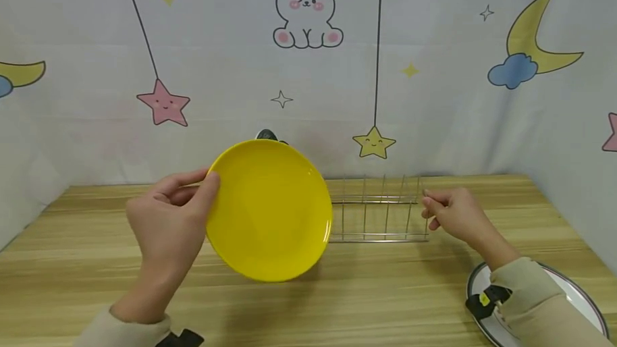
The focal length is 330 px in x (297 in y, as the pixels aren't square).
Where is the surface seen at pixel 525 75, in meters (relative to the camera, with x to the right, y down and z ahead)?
(0.416, -0.207, 0.575)

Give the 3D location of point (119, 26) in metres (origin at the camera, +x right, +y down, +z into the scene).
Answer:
(-0.312, -0.273, 0.573)

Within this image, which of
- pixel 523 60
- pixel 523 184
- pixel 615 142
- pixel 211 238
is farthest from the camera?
pixel 523 184

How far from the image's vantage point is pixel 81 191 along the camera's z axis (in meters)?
0.748

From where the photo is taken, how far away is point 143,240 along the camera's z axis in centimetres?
34.3

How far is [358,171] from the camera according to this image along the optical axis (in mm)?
739

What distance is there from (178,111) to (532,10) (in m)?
0.662

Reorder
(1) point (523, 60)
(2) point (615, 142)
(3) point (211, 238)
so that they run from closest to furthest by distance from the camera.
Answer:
(3) point (211, 238)
(2) point (615, 142)
(1) point (523, 60)

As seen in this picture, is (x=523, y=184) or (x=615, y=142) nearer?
(x=615, y=142)

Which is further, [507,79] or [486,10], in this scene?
[507,79]

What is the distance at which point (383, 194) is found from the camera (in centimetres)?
63.5

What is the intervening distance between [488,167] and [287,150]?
514 millimetres

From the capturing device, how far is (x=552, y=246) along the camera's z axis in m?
0.538

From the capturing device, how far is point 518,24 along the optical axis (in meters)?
0.515

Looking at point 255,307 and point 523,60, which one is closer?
point 255,307

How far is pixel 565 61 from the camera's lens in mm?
544

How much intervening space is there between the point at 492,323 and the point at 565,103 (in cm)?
45.9

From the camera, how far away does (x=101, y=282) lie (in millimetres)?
559

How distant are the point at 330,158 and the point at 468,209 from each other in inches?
13.61

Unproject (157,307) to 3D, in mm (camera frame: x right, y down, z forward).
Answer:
(-140, 139, 345)

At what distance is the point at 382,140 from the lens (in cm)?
67.3

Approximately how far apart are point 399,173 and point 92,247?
58.6 centimetres

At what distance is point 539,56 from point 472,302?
0.495 metres
